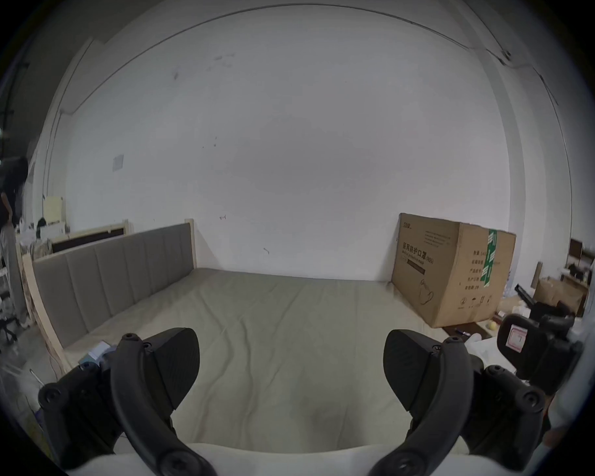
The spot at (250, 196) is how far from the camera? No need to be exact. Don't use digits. One hundred twenty-four centimetres.
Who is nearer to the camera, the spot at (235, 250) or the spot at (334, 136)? The spot at (334, 136).
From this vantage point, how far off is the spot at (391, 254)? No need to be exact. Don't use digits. One hundred twenty-three centimetres.
